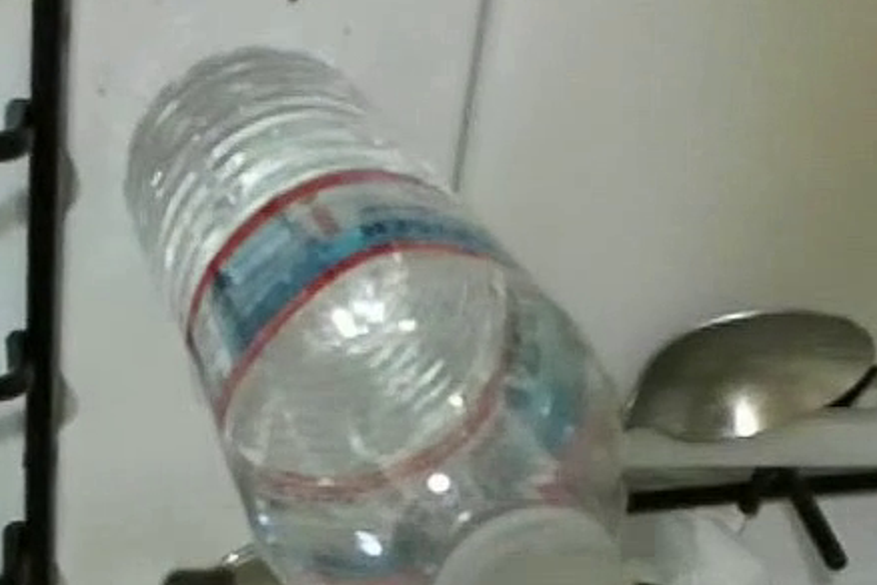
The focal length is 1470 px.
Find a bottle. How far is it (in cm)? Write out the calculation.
Position in the image: (409, 389)
Edges: (249, 519), (518, 264)
Size in the image = sqrt((518 - 249)^2 + (519 - 264)^2) = 371 px
Actual size: about 5.8 cm
Depth = focal length * actual size / size in the image = 1470 * 5.8 / 371 = 23.0 cm
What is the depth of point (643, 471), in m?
0.445
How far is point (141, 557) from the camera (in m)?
0.410
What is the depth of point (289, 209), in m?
0.252
